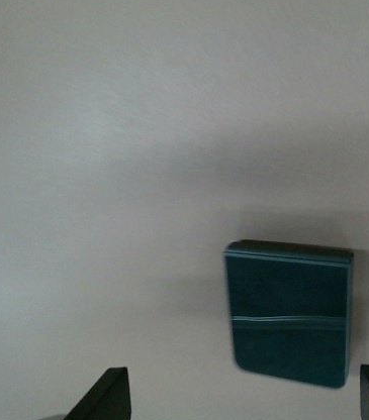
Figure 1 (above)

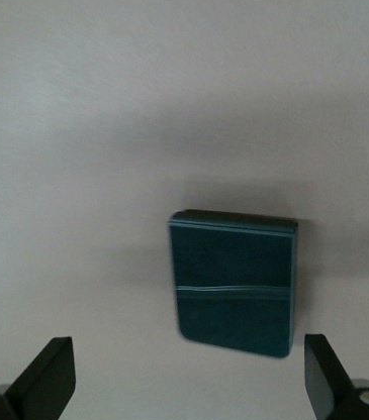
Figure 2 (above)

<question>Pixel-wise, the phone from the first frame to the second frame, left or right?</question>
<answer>left</answer>
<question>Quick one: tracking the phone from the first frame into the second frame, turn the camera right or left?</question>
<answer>left</answer>
